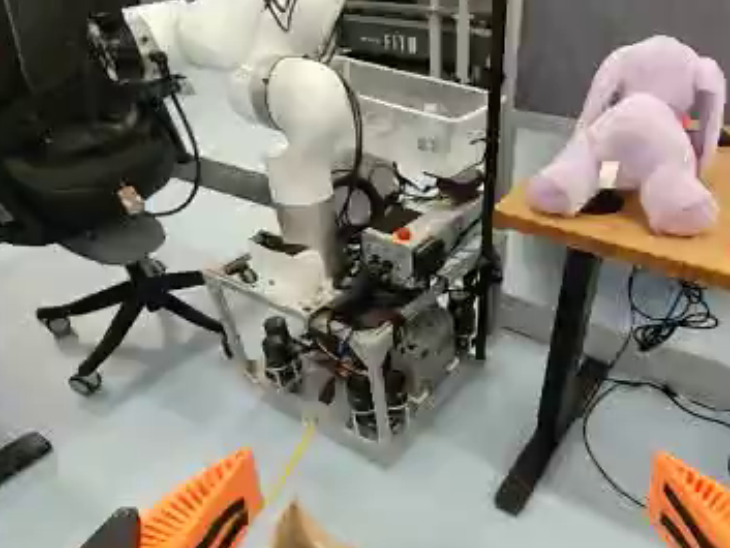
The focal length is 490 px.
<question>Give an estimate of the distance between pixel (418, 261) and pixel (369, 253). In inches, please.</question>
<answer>4.3</answer>
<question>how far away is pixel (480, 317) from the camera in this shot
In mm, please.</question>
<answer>1293</answer>
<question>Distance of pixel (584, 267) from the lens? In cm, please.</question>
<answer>85.4</answer>
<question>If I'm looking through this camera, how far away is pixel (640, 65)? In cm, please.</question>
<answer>66.3</answer>
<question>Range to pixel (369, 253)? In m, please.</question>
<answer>1.074</answer>
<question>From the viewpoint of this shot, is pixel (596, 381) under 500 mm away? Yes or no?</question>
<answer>no</answer>
